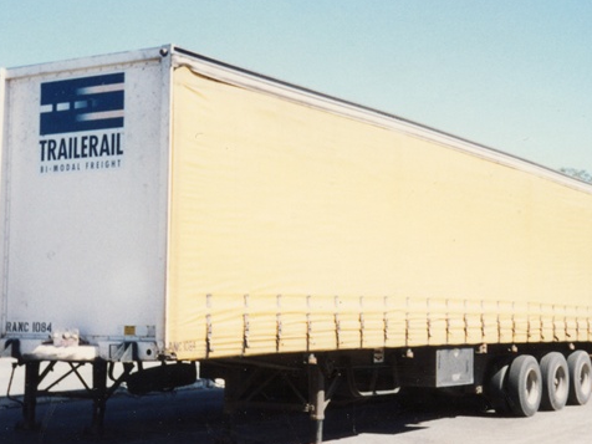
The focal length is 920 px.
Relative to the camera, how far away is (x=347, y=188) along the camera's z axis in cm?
1167

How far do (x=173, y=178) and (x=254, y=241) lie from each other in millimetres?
1387

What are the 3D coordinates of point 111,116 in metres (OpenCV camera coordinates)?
(-1.94, -1.11, 9.74)

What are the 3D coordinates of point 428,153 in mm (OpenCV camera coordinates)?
(1940, -1001, 13373)

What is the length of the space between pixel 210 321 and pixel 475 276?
6022 millimetres

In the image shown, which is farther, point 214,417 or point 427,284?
point 214,417

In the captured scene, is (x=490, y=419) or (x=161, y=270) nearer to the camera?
(x=161, y=270)

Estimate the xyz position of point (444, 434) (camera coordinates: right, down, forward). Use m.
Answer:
(2.29, 3.28, 13.96)

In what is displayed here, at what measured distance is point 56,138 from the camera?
10126 millimetres

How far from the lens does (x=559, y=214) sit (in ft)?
57.2

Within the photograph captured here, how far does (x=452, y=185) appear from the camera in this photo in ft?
45.6

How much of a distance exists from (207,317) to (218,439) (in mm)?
3392

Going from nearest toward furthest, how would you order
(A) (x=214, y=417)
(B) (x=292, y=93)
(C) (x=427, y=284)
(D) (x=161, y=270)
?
(D) (x=161, y=270) → (B) (x=292, y=93) → (C) (x=427, y=284) → (A) (x=214, y=417)

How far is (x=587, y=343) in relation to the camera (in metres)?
19.0

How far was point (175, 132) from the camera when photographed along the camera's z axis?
9243 millimetres

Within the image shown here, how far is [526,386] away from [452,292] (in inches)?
144

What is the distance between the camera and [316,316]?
10.9 metres

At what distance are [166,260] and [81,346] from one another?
1388 millimetres

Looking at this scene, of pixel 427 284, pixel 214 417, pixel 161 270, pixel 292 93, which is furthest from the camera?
pixel 214 417

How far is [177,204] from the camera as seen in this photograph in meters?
9.18

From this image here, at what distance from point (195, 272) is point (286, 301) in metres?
1.53

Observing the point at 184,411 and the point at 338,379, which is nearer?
the point at 338,379

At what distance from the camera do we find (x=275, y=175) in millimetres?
10554
